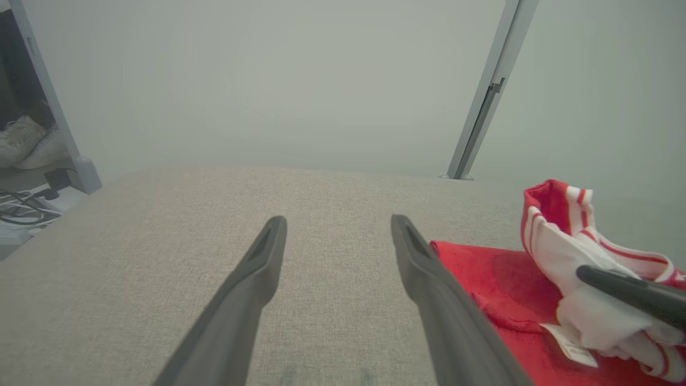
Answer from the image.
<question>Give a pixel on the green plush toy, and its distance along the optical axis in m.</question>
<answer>I'd need a view that shows the green plush toy, and this one doesn't.</answer>
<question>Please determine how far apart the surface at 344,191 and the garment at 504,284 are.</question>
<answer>0.213 m.</answer>
